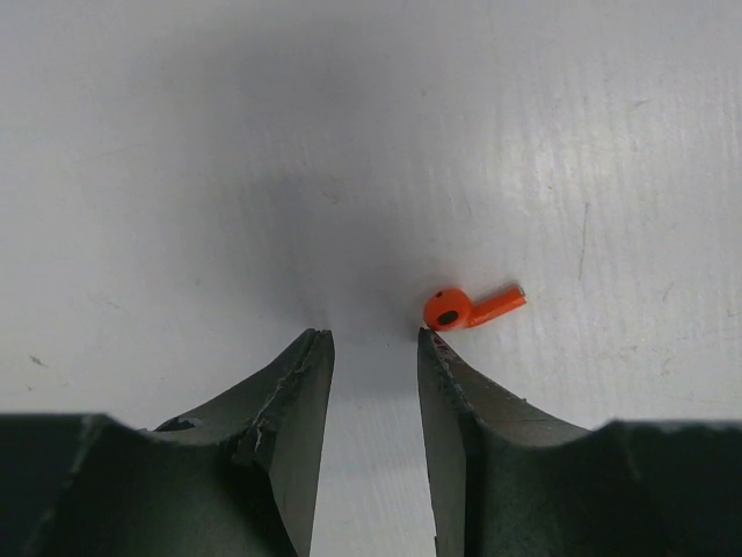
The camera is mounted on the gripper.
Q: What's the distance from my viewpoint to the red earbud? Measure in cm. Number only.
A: 14.2
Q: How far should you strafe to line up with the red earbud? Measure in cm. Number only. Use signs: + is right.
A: 2.4
